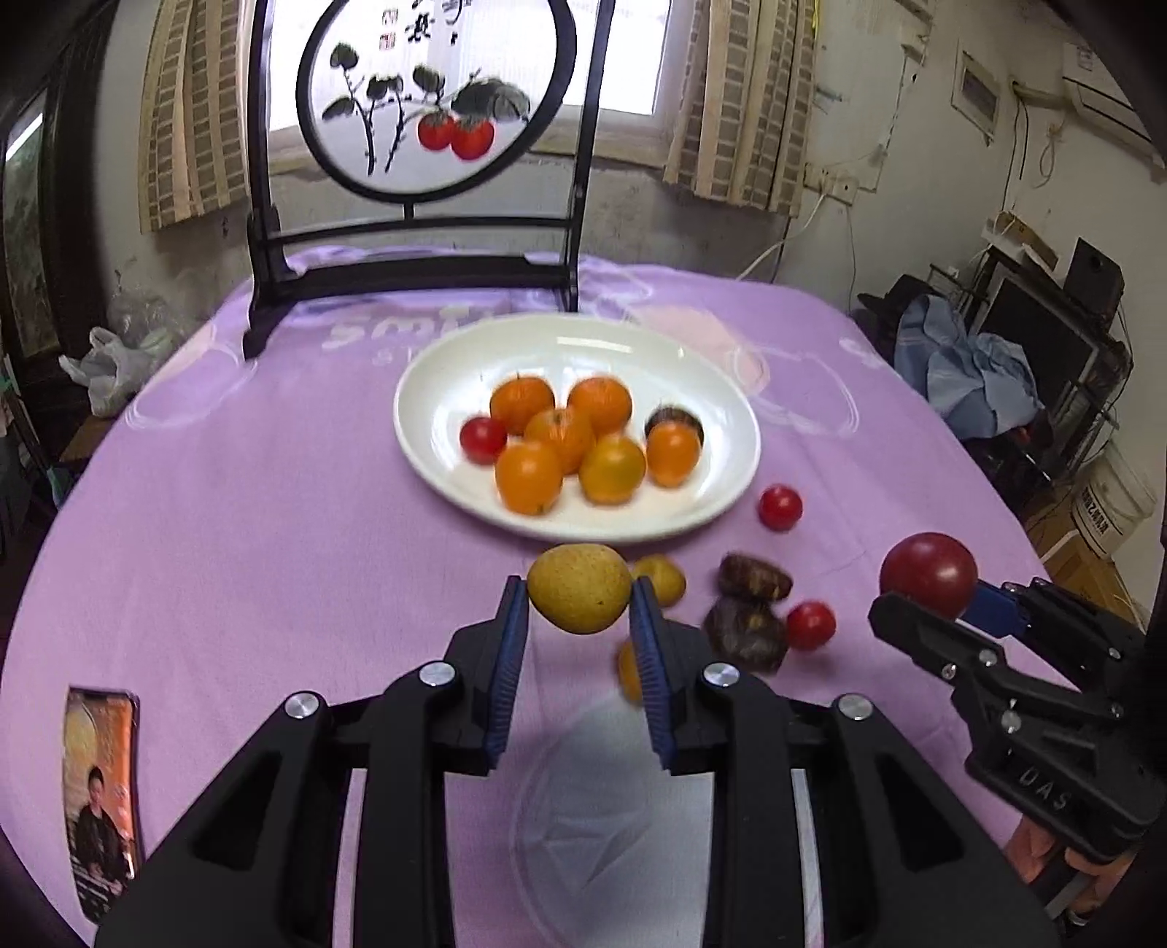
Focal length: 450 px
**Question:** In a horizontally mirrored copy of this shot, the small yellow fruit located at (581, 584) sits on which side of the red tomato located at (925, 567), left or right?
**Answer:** right

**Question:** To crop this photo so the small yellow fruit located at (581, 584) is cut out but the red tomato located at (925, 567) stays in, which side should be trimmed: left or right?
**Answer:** left

